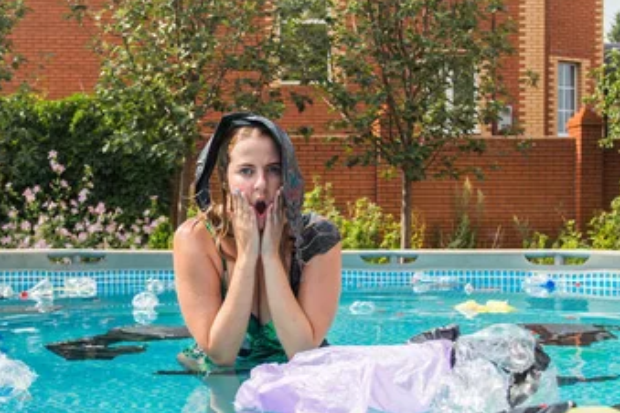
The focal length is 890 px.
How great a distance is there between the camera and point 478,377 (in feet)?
11.4

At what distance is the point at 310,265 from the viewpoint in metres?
3.50

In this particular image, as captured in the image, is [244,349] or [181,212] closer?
[244,349]

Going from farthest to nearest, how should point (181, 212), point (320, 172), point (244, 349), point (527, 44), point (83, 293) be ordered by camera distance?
point (527, 44), point (320, 172), point (181, 212), point (83, 293), point (244, 349)

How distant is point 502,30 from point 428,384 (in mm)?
8154

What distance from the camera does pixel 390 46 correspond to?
35.9 ft

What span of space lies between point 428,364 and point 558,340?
7.86ft

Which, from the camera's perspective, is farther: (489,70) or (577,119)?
(577,119)

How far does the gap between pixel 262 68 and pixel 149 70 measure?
1286mm

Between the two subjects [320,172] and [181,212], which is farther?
[320,172]

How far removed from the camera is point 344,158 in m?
13.3

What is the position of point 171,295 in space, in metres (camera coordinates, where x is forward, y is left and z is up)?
(7.98, 1.26, -0.80)

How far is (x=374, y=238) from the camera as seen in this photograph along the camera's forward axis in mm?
11799

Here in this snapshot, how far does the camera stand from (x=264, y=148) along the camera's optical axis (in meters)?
3.27

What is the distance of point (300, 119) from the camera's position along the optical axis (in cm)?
1579

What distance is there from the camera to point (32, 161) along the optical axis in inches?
458

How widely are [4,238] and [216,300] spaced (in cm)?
803

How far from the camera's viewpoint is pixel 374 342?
5.49 meters

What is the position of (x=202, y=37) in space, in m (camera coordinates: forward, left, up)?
(9.88, 1.19, 1.86)

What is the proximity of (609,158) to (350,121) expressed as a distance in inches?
224

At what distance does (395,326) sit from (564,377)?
1915 mm

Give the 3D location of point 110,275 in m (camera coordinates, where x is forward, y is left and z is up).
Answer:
(8.21, 1.87, -0.64)

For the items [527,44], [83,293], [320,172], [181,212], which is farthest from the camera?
[527,44]
